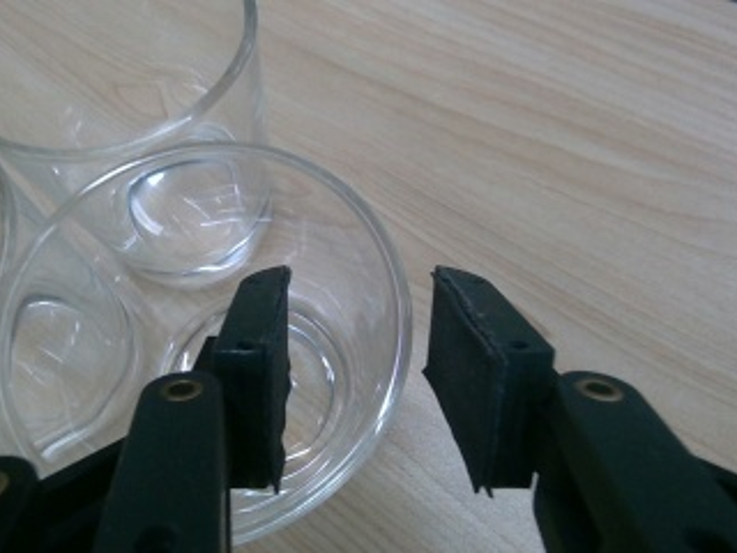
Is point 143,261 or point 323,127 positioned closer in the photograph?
point 143,261

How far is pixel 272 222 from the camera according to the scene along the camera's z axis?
0.186 meters

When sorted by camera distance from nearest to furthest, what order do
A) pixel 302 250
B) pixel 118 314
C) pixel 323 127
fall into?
pixel 118 314 → pixel 302 250 → pixel 323 127

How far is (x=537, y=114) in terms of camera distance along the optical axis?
0.695ft

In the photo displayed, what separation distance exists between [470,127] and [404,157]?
31mm

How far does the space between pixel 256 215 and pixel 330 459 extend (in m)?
0.088

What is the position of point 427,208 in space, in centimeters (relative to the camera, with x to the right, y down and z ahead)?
(2.2, -2.6, 19.2)

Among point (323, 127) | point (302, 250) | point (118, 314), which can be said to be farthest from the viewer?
point (323, 127)

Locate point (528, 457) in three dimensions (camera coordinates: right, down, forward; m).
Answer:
(0.024, 0.028, 0.079)

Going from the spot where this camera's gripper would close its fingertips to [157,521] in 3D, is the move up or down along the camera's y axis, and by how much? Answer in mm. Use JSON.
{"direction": "down", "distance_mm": 18}

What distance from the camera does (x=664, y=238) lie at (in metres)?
0.193

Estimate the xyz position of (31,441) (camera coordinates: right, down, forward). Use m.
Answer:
(-0.105, 0.051, 0.145)

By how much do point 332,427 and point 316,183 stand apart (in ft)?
0.302

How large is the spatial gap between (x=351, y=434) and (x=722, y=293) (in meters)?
0.138

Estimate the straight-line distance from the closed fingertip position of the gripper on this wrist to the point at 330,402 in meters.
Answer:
0.059

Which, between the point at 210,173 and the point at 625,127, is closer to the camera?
the point at 210,173

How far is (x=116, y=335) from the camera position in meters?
0.156

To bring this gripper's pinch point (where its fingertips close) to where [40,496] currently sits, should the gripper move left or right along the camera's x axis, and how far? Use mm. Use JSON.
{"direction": "left", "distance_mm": 36}

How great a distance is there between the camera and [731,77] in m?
0.224

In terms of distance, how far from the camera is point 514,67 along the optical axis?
8.69 inches

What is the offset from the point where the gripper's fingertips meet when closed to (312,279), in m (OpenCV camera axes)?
(-0.018, -0.005, 0.066)

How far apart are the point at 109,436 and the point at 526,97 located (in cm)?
20.5

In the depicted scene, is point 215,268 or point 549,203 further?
point 549,203

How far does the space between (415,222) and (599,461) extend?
136 mm

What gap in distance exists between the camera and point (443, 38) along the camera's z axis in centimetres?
22.6

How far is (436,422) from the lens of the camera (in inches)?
6.40

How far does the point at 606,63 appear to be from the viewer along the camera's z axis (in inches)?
8.81
